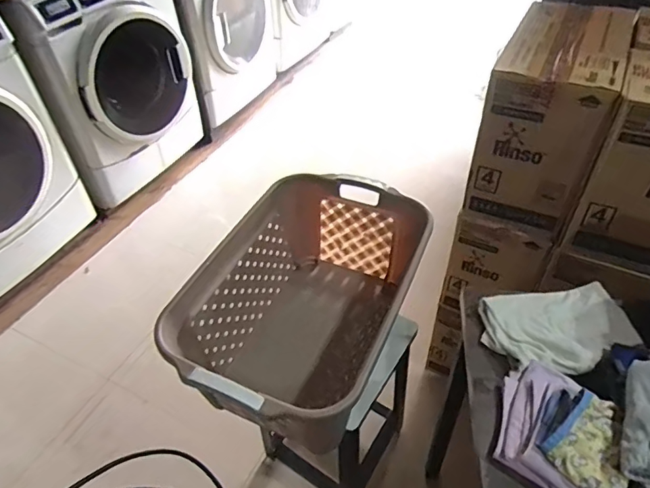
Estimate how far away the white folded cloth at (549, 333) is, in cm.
75.2
